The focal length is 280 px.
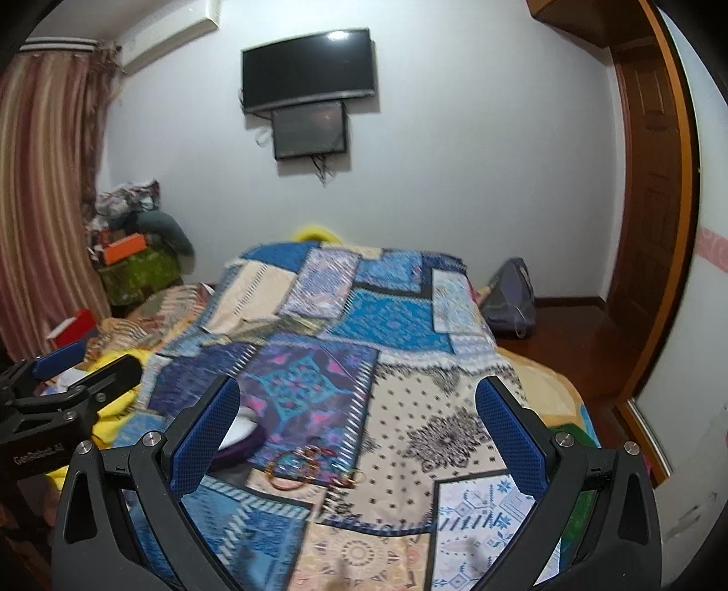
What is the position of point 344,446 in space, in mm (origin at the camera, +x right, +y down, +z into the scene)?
(-13, 181, 318)

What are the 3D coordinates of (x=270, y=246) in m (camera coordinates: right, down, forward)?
(-0.290, -0.186, 0.919)

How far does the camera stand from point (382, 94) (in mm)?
1199

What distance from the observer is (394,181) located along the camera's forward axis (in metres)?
1.419

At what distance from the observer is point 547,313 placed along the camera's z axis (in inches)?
62.12

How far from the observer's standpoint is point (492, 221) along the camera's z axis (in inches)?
57.15

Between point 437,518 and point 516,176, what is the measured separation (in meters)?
1.682

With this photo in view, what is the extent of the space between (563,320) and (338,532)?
1906 millimetres

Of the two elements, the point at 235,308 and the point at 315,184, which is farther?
the point at 315,184

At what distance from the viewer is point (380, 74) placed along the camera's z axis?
3.751 feet

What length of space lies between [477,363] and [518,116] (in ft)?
5.094

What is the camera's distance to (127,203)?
49.21 inches

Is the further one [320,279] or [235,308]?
[320,279]

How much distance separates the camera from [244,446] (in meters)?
0.276

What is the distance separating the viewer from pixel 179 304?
3.423 feet

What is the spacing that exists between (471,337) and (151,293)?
1.467 m

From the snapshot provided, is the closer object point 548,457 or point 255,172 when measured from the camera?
point 548,457

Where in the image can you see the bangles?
[310, 464]
